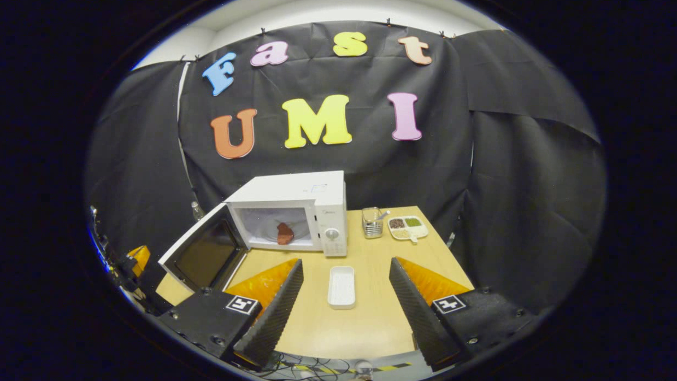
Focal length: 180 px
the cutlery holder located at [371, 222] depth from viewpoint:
68.4 cm
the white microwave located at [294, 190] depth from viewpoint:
57.2 cm
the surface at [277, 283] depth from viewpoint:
9.8 cm
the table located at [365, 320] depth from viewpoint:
33.1 cm
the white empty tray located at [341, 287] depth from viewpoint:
43.9 cm
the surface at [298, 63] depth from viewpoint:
72.4 cm
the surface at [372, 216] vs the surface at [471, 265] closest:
the surface at [372, 216]
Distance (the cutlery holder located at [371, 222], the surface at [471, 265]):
97.5 cm
